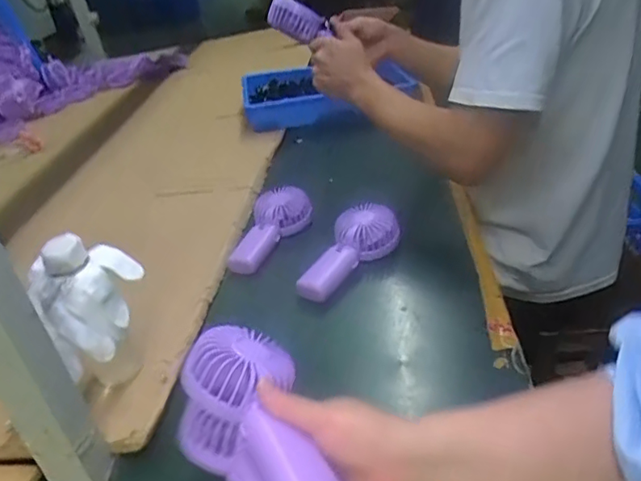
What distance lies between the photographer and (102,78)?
1691mm

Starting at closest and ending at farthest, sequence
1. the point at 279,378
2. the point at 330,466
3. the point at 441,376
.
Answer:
the point at 330,466
the point at 279,378
the point at 441,376

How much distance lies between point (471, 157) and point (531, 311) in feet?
0.921

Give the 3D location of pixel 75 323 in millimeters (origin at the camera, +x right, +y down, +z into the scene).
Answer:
(-224, 76, 522)

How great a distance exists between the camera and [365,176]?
1.183 m

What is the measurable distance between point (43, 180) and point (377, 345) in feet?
3.243

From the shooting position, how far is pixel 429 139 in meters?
0.737

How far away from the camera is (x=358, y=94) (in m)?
0.848

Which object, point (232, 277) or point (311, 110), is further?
point (311, 110)

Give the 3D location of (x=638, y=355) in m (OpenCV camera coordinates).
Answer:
(0.205, 0.074, 0.367)

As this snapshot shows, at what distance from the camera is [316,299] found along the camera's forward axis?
68.6 centimetres

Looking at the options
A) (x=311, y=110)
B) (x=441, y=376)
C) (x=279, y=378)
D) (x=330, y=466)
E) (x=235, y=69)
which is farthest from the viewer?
(x=235, y=69)

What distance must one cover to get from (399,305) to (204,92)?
129.4 cm

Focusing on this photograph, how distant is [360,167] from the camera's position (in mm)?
1173

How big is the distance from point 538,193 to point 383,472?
0.550m

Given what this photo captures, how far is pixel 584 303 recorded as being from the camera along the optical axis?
2.864 feet

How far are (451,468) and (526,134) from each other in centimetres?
44.5

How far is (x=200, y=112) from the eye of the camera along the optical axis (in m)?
1.791

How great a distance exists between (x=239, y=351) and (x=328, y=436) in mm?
107

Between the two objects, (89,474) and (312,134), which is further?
(312,134)

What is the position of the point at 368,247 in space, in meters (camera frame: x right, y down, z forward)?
(0.063, 0.009, 0.751)

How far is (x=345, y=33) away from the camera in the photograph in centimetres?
86.9

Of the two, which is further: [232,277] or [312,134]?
[312,134]
